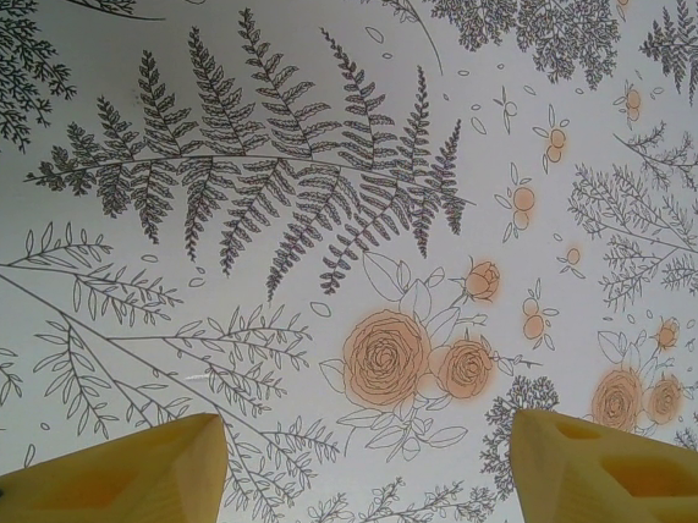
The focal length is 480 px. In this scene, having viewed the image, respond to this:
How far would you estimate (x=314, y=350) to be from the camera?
182 millimetres

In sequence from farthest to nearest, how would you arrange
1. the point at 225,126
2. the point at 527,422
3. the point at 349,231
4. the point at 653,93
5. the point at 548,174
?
the point at 653,93 → the point at 548,174 → the point at 349,231 → the point at 225,126 → the point at 527,422

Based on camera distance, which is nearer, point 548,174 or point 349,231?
point 349,231

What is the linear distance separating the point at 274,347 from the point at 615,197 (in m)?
0.194

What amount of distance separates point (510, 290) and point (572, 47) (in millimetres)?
125

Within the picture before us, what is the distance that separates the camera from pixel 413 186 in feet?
0.644

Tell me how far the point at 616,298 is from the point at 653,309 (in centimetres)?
3.2

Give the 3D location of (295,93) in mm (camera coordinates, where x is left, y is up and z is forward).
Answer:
(20, 62, 175)

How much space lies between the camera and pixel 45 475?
69 mm

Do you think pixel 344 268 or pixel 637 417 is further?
pixel 637 417

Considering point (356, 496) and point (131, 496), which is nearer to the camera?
point (131, 496)

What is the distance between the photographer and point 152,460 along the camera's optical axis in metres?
0.072

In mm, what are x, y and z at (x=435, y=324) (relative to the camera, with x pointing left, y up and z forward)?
(-37, -27, 203)

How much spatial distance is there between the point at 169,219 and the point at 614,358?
0.231 m

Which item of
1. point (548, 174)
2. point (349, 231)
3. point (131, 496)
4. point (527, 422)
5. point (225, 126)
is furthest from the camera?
point (548, 174)

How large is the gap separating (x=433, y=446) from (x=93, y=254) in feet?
0.502

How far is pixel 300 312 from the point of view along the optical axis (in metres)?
0.179

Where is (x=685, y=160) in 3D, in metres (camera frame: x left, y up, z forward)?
(-0.196, 0.059, 0.269)

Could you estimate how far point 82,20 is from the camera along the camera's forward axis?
0.481 feet

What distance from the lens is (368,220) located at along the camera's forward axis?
18.9 centimetres

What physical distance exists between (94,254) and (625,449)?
149 mm

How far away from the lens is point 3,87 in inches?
5.49

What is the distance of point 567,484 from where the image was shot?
0.224 ft
